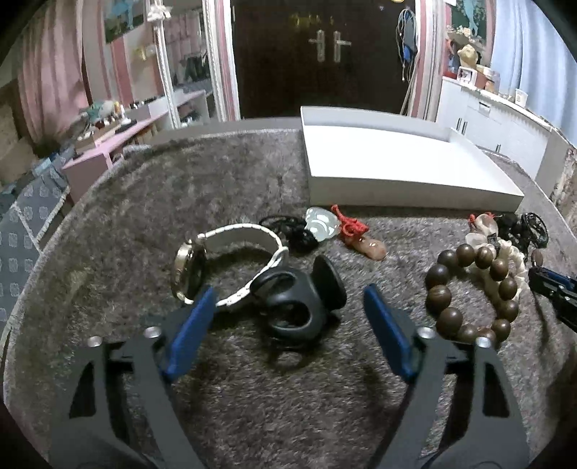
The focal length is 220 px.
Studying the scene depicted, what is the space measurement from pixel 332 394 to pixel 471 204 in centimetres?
25.0

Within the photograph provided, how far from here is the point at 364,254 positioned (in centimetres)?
16.7

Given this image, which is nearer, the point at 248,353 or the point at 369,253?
the point at 248,353

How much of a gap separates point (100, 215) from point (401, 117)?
0.518 metres

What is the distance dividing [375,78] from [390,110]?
0.320 m

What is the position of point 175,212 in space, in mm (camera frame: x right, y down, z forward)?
(-115, -18, 208)

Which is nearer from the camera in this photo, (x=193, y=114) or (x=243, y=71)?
(x=243, y=71)

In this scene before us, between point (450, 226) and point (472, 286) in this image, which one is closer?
point (472, 286)

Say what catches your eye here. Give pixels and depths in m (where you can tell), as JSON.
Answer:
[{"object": "black ring holder", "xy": [296, 307]}, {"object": "grey shaggy carpet", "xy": [144, 201], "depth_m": 0.225}, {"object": "white tray", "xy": [408, 187], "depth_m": 0.187}]

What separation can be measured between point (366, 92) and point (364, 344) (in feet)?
6.225

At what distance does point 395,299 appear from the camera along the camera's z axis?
0.449 ft

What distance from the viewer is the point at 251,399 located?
95 millimetres

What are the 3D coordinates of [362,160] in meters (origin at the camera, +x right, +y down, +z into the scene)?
(0.098, -0.091, 0.272)

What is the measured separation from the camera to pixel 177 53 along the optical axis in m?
1.100

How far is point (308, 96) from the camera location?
154.7 centimetres

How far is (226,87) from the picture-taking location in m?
1.284

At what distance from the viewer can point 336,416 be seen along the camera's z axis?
8.6cm

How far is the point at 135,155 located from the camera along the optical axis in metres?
0.317
